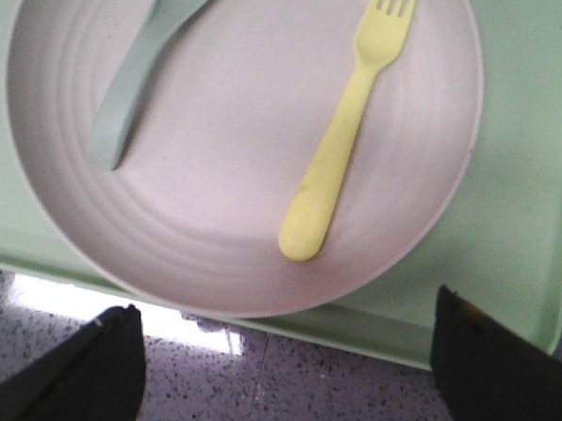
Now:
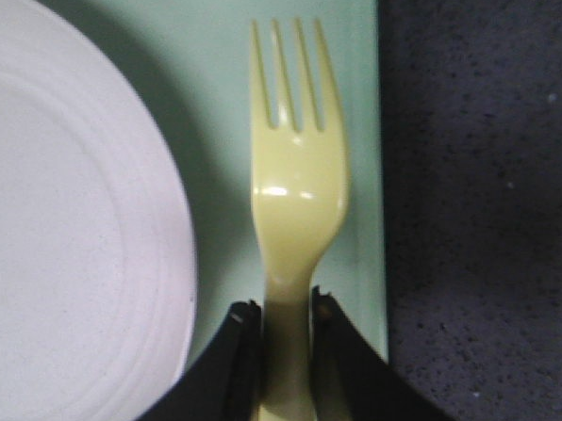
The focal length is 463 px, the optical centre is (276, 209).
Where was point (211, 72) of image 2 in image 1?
[482, 12]
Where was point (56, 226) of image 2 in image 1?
[337, 86]
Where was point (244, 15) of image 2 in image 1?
out of view
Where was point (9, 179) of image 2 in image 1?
[312, 42]
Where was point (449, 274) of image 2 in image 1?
out of view
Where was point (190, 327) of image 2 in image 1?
[462, 166]
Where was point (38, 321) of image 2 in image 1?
[299, 155]
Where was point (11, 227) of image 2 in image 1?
[301, 78]
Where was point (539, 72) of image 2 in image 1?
out of view
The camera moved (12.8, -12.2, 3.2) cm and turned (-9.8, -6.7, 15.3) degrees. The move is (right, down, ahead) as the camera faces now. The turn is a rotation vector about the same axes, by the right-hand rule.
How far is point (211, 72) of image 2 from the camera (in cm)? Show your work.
Match in image 1: (482, 12)
Lens distortion: small
With the camera's turn undone = (482, 12) rotated by (9.8, 6.7, -15.3) degrees = (495, -171)
Parallax in x = 495 - 211 = 284 px
Pixels from centre = 495 - 276 = 219 px
Depth = (focal length * move right - pixels from centre * move ahead) / parallax = (463 * 12.8 - 219 * 3.2) / 284 = (5926.4 - 700.8) / 284 = 5225.6 / 284 = 18.4 cm
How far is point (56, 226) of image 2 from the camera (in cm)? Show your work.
Match in image 1: (337, 86)
Lens distortion: small
With the camera's turn undone = (337, 86) rotated by (9.8, 6.7, -15.3) degrees = (350, -27)
Parallax in x = 350 - 56 = 294 px
Pixels from centre = 350 - 276 = 74 px
Depth = (focal length * move right - pixels from centre * move ahead) / parallax = (463 * 12.8 - 74 * 3.2) / 294 = (5926.4 - 236.8) / 294 = 5689.6 / 294 = 19.4 cm
